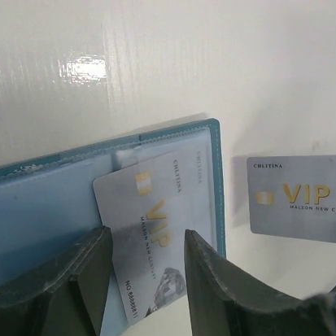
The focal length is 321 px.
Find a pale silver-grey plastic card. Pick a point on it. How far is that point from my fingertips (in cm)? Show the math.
Where the fingertips would meet: at (144, 232), depth ≈ 15.0 cm
Pale silver-grey plastic card: at (324, 199), depth ≈ 18.7 cm
Forward = object depth − fingertip depth = 18.7 − 15.0 = 3.7 cm
Right of the fingertips ≈ 10.5 cm
Down from the fingertips ≈ -1.5 cm
Straight-line distance = √(forward² + right² + down²) = √(3.7² + 10.5² + (-1.5)²) = 11.2 cm
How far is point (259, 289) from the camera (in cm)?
7.8
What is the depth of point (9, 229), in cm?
12.8
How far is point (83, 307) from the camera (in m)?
0.10
